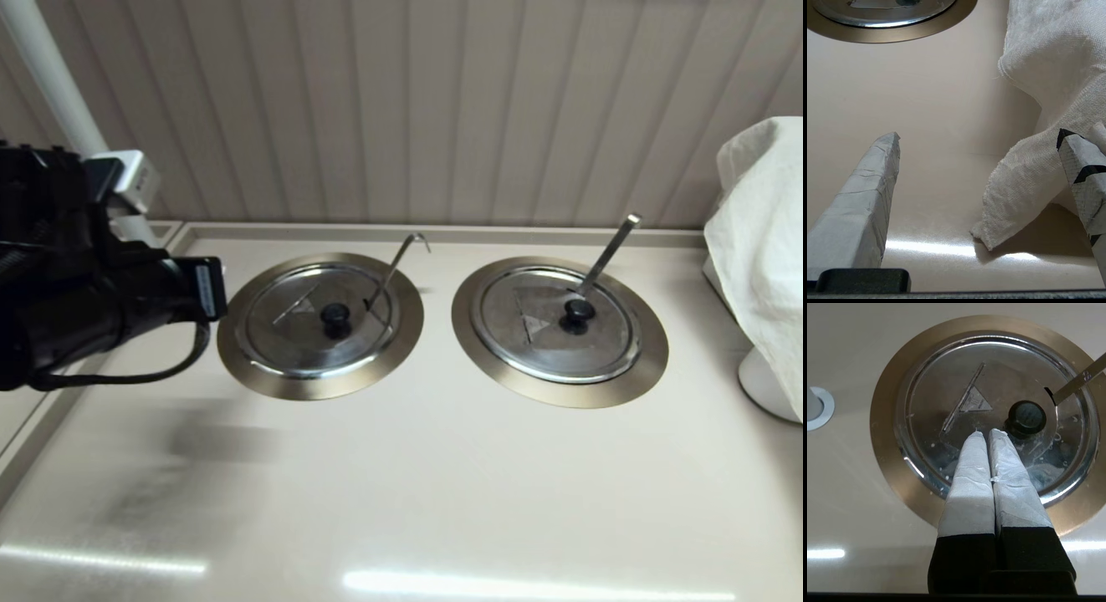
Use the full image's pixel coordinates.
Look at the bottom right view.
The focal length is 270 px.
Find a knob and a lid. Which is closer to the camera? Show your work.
Knob: pixel (1027, 418), depth: about 30.6 cm
Lid: pixel (953, 378), depth: about 34.8 cm
Comparison: 30.6 < 34.8
Closer to the camera: knob
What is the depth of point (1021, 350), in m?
0.367
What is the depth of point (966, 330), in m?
0.370
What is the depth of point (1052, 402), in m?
0.342
